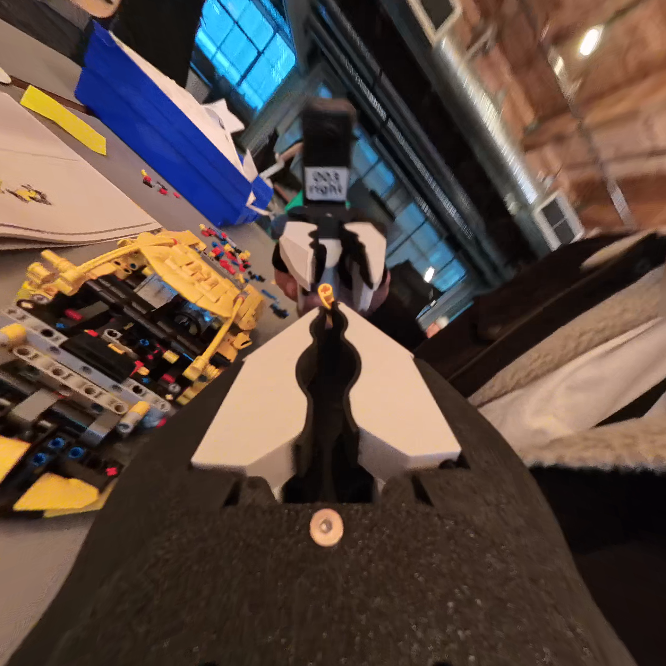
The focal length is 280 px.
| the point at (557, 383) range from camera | 246 mm |
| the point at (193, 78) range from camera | 3913 mm |
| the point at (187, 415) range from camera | 76 mm |
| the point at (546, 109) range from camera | 3221 mm |
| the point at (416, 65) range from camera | 3884 mm |
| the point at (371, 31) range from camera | 4068 mm |
